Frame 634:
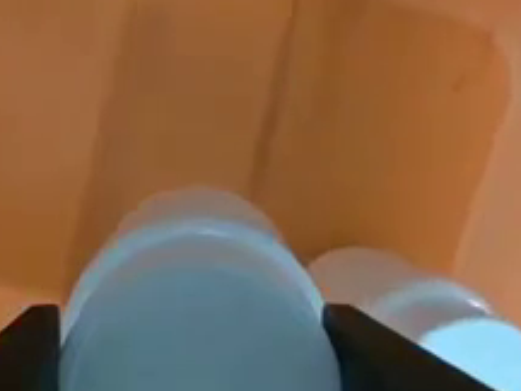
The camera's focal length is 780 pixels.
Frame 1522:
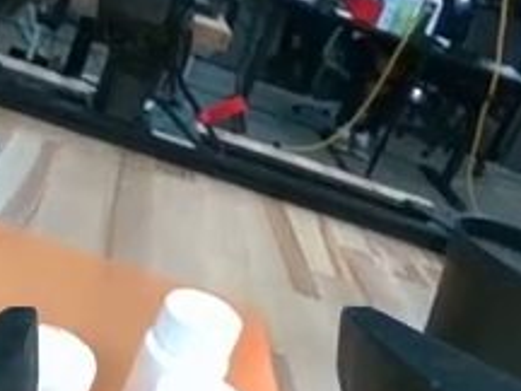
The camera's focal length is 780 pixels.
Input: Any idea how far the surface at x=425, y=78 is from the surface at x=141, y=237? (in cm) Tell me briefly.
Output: It comes to 412.0 cm.
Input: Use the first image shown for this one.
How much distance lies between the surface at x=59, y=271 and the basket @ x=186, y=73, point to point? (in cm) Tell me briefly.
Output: It comes to 6.5 cm.
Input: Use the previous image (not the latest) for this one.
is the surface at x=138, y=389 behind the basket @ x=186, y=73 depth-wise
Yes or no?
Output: no
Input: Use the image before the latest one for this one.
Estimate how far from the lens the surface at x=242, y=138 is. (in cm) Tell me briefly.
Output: It's 22.1 cm away.
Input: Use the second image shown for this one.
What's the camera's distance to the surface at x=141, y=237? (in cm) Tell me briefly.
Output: 57.7 cm.
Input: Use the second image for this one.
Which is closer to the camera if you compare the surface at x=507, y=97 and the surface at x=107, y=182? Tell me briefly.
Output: That would be the surface at x=107, y=182.
